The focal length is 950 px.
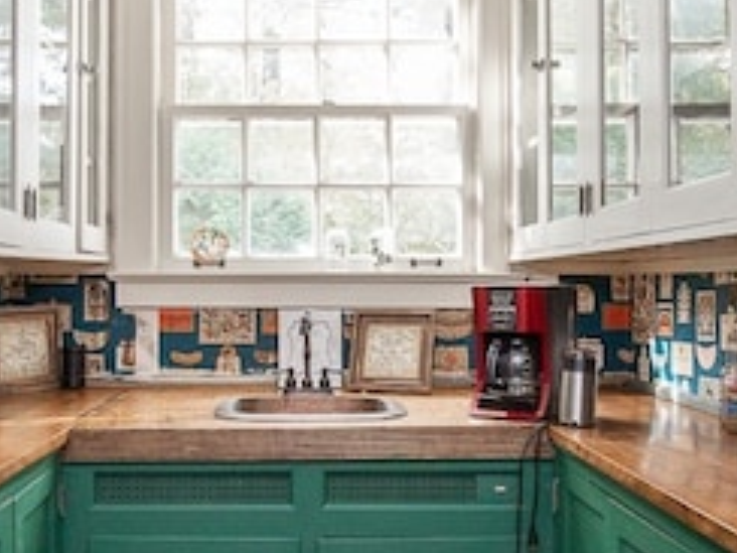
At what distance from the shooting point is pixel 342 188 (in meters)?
3.22

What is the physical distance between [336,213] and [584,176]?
41.9 inches

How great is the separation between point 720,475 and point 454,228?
1.66 m

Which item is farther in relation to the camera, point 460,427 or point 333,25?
point 333,25

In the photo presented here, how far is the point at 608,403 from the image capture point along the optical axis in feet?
9.01

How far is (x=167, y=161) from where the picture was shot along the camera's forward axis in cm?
318

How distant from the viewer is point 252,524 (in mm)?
2258

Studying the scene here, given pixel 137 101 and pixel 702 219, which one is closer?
pixel 702 219

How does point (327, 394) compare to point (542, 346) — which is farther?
point (327, 394)

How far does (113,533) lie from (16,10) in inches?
49.0

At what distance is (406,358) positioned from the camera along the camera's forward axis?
3.07 meters

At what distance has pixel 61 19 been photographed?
8.44ft

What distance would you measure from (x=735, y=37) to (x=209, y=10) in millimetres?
2036

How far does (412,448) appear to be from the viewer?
228cm

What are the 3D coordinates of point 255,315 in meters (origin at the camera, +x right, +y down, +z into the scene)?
(-0.38, 0.13, 3.13)

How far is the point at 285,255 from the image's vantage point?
3179mm

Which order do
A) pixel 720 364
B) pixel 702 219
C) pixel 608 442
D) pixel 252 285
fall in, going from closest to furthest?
pixel 702 219
pixel 608 442
pixel 720 364
pixel 252 285

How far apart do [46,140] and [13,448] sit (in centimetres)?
87

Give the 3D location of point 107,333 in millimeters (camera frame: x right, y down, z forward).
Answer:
(-871, 193, 3106)

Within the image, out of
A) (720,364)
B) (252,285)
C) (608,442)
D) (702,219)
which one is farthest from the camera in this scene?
(252,285)

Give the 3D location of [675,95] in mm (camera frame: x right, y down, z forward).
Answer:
(574, -338, 1865)

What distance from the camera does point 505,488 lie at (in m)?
2.31

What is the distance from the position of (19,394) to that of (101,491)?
756 millimetres
